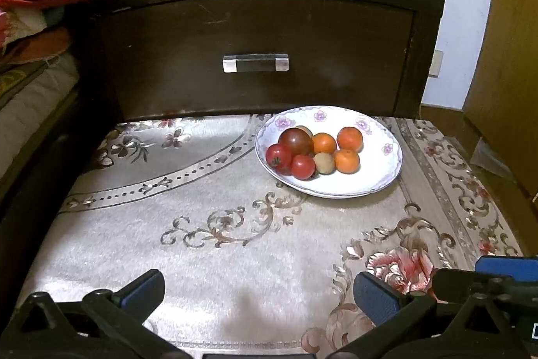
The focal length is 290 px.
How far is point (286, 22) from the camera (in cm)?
32.6
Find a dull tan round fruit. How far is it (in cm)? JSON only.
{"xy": [324, 161], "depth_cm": 32.4}
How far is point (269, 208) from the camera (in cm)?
31.3
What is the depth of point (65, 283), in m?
0.24
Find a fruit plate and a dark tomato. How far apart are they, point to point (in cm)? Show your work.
Fruit plate: pixel (380, 154), depth: about 34.3 cm
Dark tomato: pixel (302, 166), depth: about 31.5 cm
Difference in the image plane: about 11.0 cm
Depth difference = 34.3 - 31.5 = 2.8 cm
Total distance = sqrt(difference in the image plane^2 + depth difference^2) = sqrt(11.0^2 + 2.8^2) = 11.4 cm
